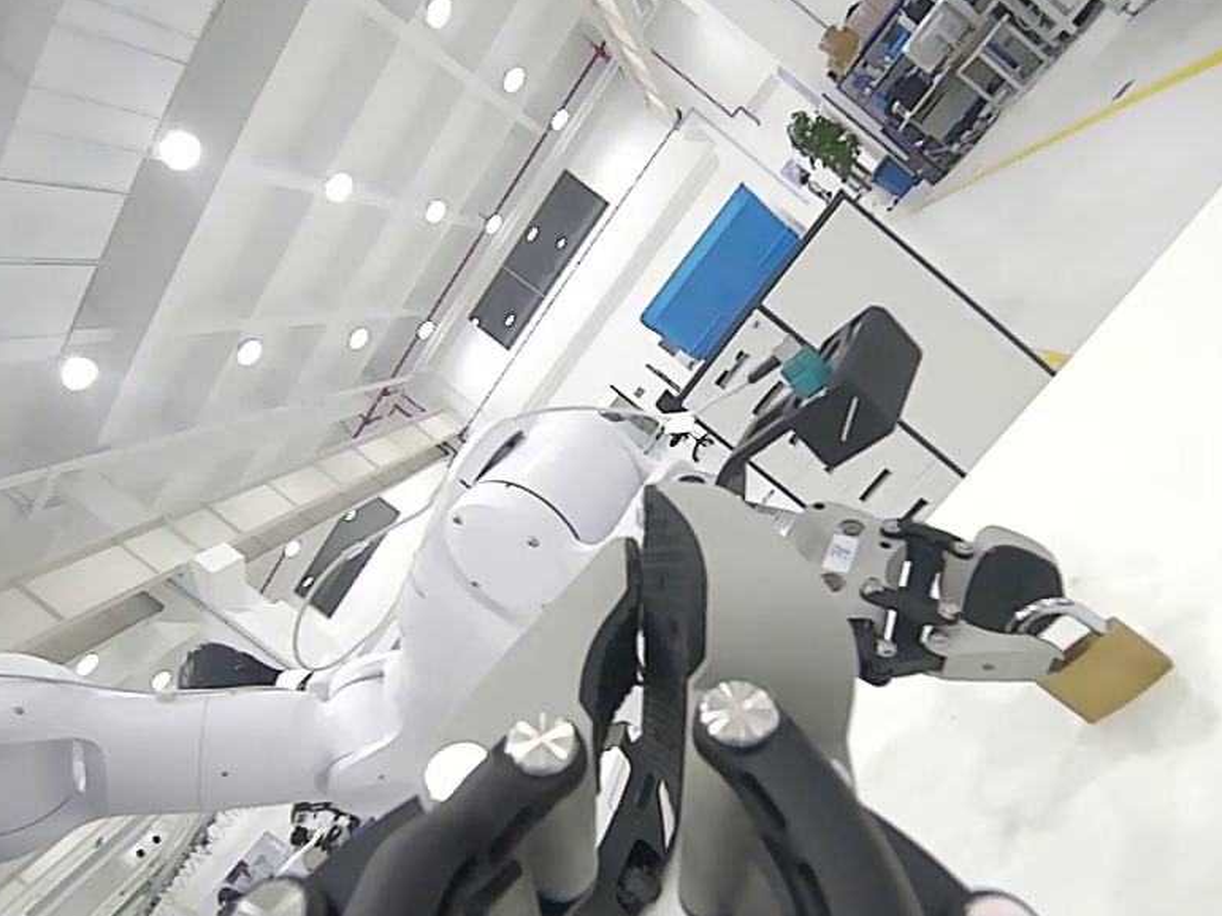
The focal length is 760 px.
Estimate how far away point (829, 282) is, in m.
1.931
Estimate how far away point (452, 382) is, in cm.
636.6
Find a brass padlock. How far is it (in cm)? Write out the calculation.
Location: (1108, 675)
Edges: (1067, 705), (1126, 624)
Span in pixels = sqrt((1126 - 1067)**2 + (705 - 624)**2) = 100 px
Real span ~ 4.3 cm
Depth = focal length * real span / span in pixels = 760 * 4.3 / 100 = 32.7 cm
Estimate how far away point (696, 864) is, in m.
0.093
